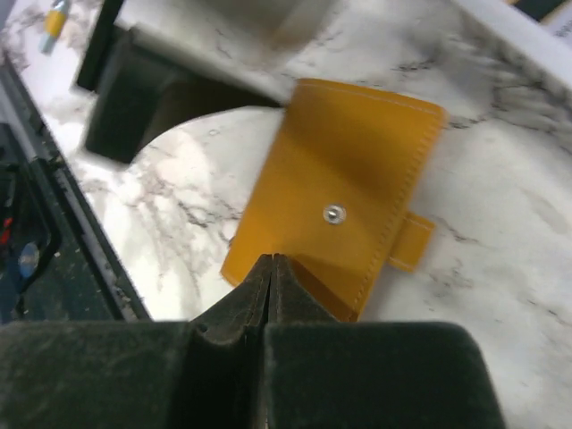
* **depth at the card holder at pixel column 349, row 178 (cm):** 14.2
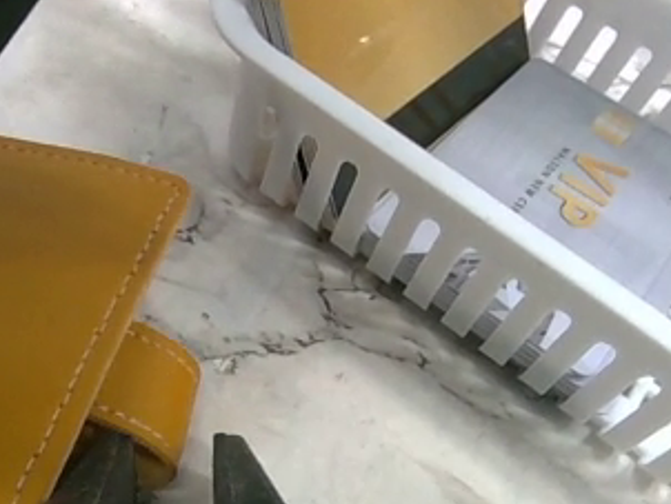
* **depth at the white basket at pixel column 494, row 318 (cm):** 17.9
